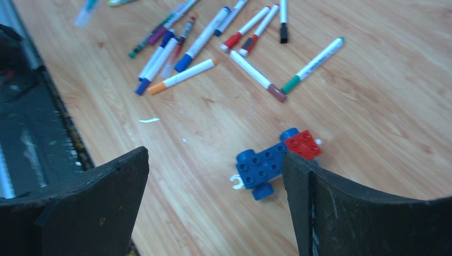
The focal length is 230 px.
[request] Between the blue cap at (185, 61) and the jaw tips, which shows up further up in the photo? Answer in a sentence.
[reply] In the photo, the blue cap at (185, 61) appears further up.
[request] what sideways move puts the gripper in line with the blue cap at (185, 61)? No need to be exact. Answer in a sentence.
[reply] The arm's lateral step to align the jaws with the blue cap at (185, 61) is 6cm left.
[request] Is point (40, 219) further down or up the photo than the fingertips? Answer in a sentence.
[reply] In the photo, point (40, 219) appears further down.
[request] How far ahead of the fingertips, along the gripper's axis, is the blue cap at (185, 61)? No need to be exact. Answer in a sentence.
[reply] Counting only the direction the gripper points, the blue cap at (185, 61) is ahead of the jaw tips by 24cm.
